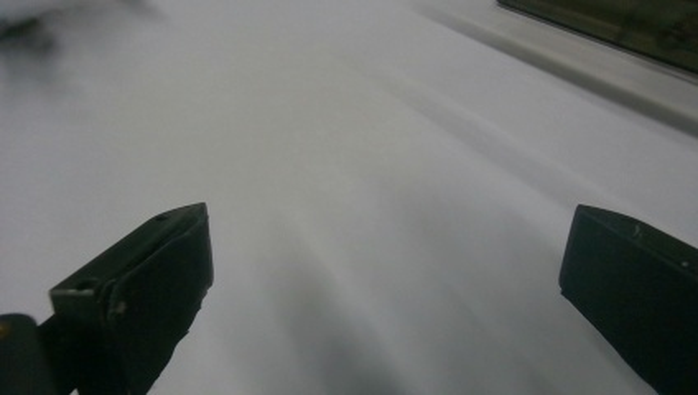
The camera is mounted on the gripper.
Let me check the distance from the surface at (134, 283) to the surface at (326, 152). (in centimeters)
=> 13.1 centimeters.
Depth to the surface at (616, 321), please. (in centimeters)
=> 7.2 centimeters.
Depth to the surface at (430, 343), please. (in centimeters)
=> 12.4 centimeters.
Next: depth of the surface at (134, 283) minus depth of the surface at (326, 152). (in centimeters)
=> -12.3 centimeters.
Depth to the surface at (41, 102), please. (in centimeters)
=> 25.2 centimeters.
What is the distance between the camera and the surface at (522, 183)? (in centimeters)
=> 15.5 centimeters.
